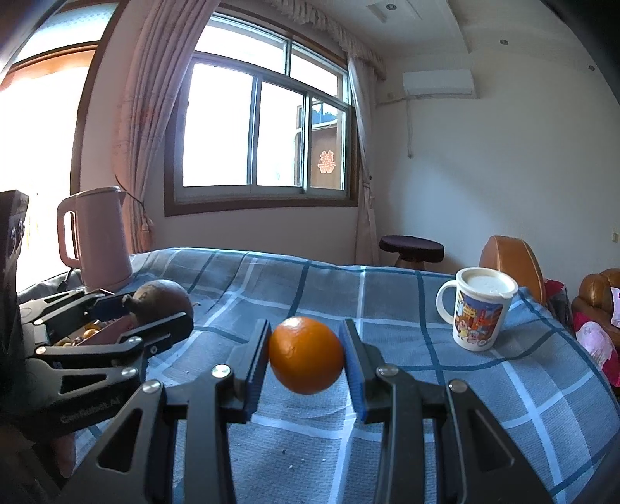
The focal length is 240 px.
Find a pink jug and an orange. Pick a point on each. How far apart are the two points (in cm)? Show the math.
Pink jug: at (102, 254), depth: about 37.9 cm
Orange: at (306, 354), depth: about 9.4 cm
Gap across the image: about 44.3 cm
Depth gap = 37.9 - 9.4 = 28.5 cm
Distance = sqrt(gap across the image^2 + depth gap^2) = sqrt(44.3^2 + 28.5^2) = 52.7 cm
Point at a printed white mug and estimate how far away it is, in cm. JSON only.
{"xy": [485, 293], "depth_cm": 22.5}
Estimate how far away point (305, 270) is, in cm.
42.9
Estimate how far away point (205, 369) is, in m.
0.231
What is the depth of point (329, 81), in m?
1.931
